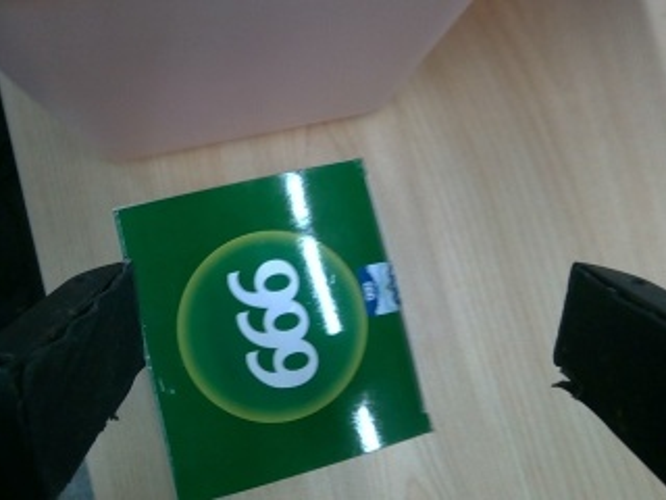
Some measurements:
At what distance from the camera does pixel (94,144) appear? 179 mm from the camera.
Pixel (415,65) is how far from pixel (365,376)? My estimate is 124 mm.
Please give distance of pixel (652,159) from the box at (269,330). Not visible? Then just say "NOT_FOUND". Close to 247 mm.
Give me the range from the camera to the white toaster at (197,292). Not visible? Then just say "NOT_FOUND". NOT_FOUND
